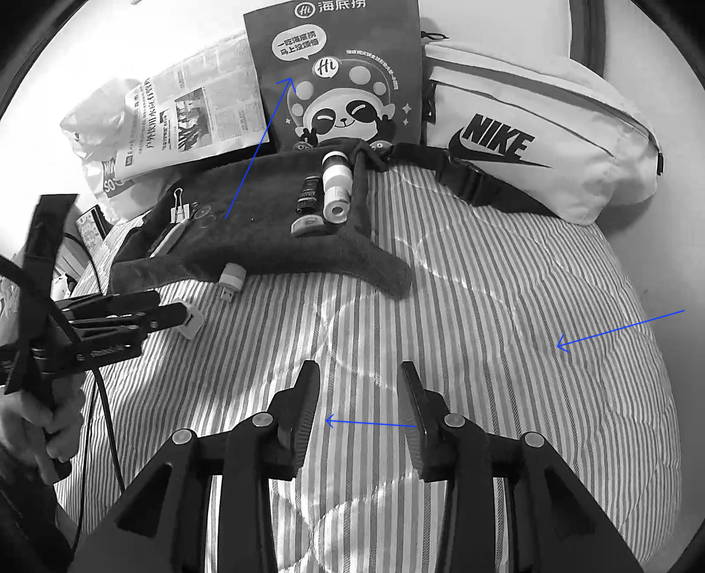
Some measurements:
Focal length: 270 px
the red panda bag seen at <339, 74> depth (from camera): 26.9 centimeters
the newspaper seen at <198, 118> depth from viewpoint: 30.2 centimeters
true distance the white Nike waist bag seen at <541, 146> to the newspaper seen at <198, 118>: 47.9 centimeters
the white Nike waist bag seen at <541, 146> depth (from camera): 21.6 centimeters
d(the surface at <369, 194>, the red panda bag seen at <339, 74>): 18.0 centimeters
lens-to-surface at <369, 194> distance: 31.4 centimeters
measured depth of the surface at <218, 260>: 23.3 centimeters
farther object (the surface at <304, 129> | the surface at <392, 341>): the surface at <304, 129>
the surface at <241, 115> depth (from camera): 30.9 centimeters
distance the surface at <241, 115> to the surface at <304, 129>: 10.2 centimeters
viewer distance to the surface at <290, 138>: 34.9 centimeters
